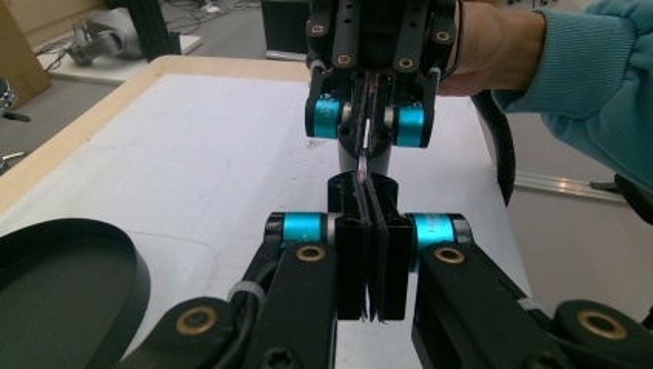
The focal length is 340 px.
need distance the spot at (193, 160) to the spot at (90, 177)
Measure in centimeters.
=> Around 11.4 cm.
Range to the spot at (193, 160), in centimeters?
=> Roughly 39.9 cm.
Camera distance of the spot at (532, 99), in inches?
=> Looks like 9.4 in.
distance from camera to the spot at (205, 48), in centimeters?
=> 222.7 cm, roughly.
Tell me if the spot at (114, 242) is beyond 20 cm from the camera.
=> yes
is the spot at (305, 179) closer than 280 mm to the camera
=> no
